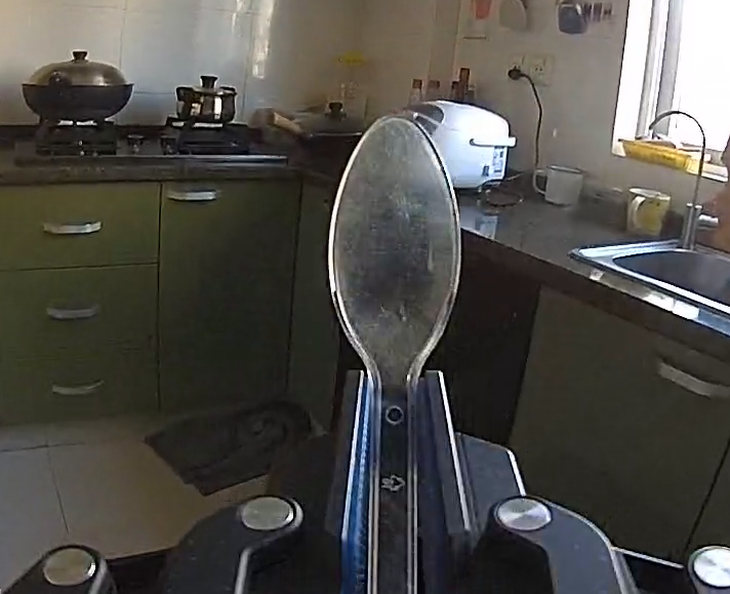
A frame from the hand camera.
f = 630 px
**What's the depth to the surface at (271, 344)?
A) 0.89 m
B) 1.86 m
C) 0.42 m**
B

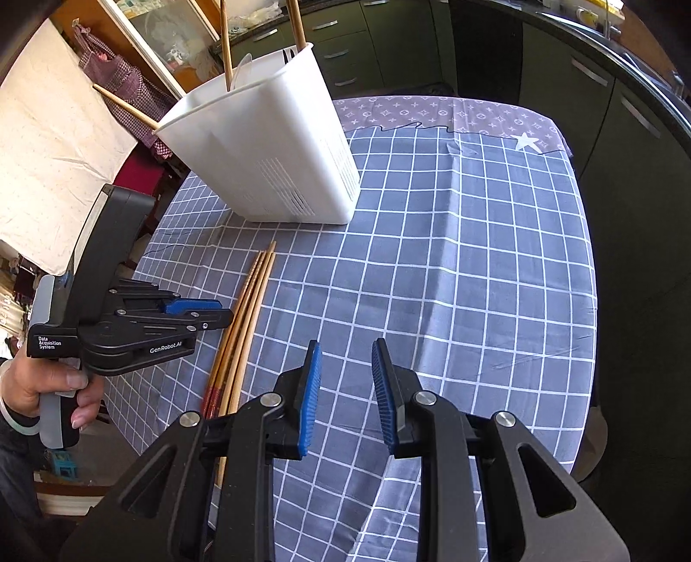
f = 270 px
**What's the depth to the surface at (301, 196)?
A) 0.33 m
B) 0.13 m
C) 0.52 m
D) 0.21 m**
D

